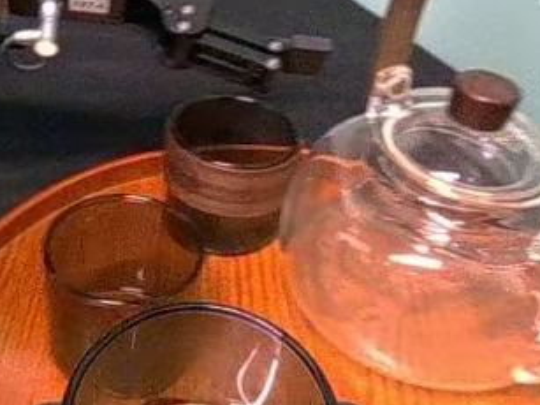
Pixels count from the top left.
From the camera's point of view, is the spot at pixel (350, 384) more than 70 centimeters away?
No.
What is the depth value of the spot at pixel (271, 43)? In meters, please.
Approximately 0.316 meters.
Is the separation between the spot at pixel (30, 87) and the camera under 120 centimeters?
Yes.
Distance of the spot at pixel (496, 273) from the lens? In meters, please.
Depth: 0.283 meters.
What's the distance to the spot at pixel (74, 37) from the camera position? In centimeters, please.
Roughly 55.8 centimeters.
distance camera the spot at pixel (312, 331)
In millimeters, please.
The spot at pixel (312, 331) sits about 336 millimeters away.
